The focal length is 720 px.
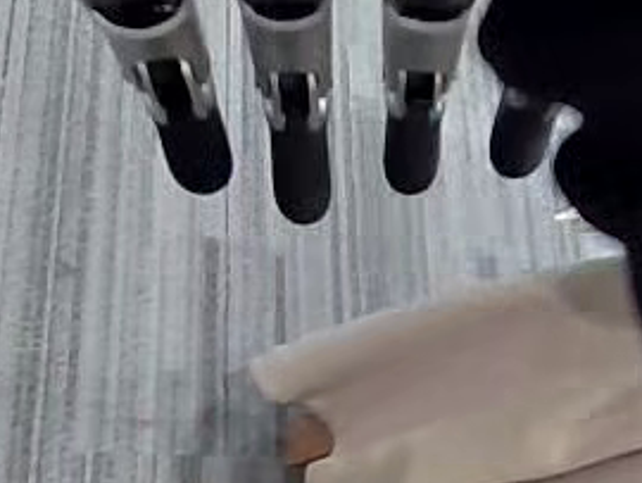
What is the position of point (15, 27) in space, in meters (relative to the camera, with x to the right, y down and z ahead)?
(-0.273, -0.191, 0.690)

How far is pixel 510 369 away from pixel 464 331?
0.045 metres

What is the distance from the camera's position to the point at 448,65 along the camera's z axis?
14.2 cm

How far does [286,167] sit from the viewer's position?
17.1 cm

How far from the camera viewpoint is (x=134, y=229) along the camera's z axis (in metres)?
0.671

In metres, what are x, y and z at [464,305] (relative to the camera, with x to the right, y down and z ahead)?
(0.087, 0.039, 0.423)

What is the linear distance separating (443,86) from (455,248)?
726 millimetres

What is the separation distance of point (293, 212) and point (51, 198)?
515 mm

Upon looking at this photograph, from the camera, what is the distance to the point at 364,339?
0.499 meters

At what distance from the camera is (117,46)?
128mm

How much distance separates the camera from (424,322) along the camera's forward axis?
0.450 m

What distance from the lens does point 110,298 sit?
2.093 ft

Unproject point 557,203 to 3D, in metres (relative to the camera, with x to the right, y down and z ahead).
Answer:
(0.334, -0.053, 0.990)

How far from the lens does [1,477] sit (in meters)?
0.549

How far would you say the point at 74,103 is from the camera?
689 mm

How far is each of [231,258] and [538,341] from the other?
0.397m
